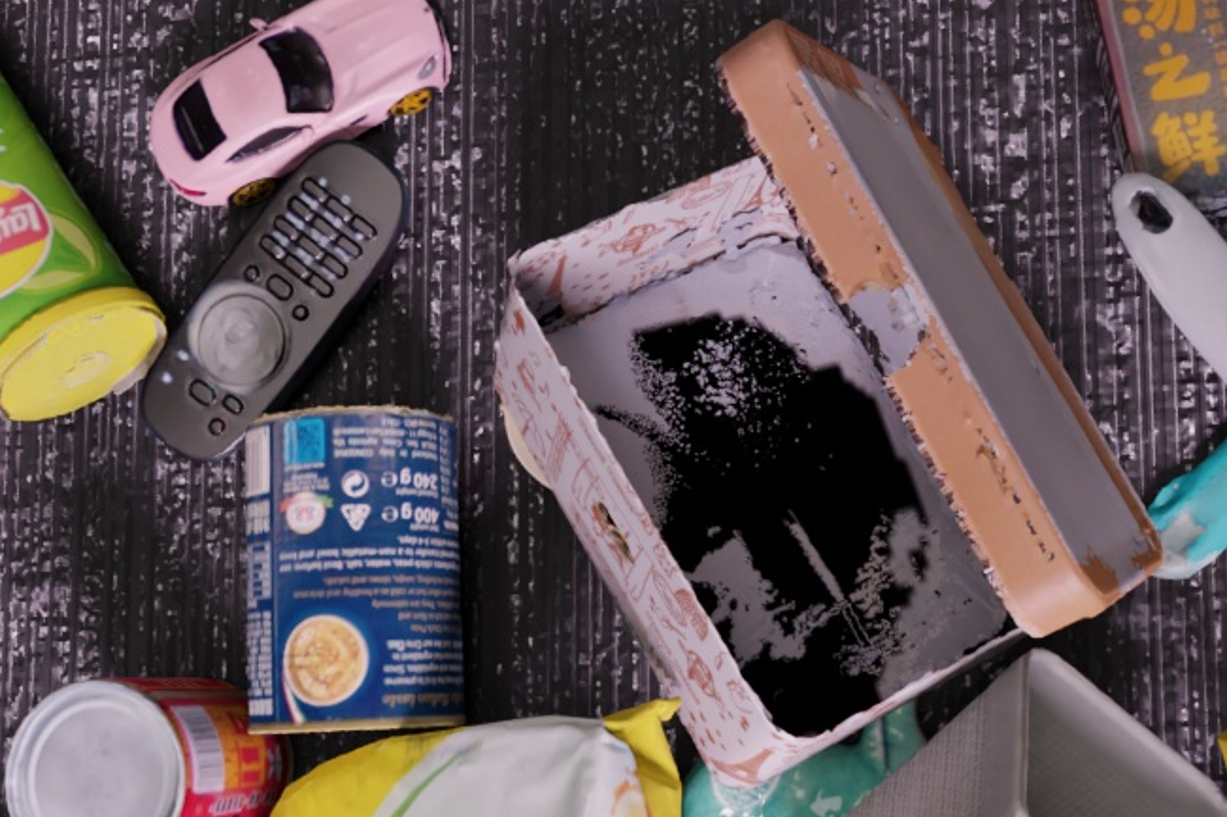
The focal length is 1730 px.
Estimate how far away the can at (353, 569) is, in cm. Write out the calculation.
Endpoints: (349, 407), (349, 731)
Actual span ≈ 11.4 cm
Span in pixels = 731 − 407 = 324 px
Depth = focal length × actual span / span in pixels = 1730 × 11.4 / 324 = 60.9 cm
